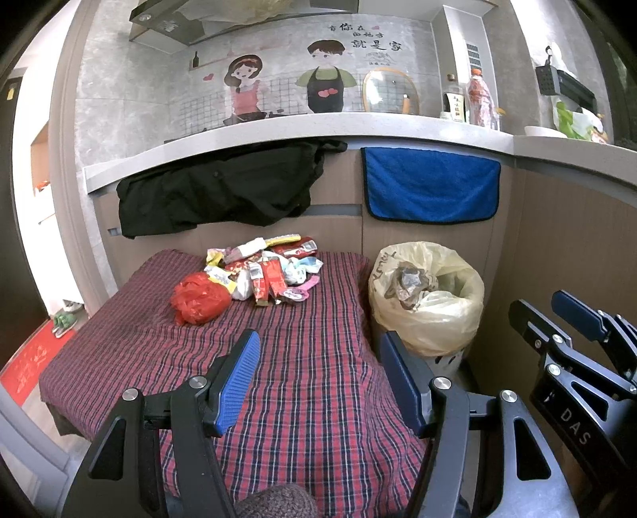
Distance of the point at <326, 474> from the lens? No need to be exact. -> 16 centimetres
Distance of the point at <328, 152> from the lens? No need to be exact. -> 50 centimetres
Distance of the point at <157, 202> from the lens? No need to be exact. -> 55 centimetres
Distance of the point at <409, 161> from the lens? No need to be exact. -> 48 centimetres
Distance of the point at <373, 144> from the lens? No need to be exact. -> 49 centimetres
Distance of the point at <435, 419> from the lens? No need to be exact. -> 6 centimetres
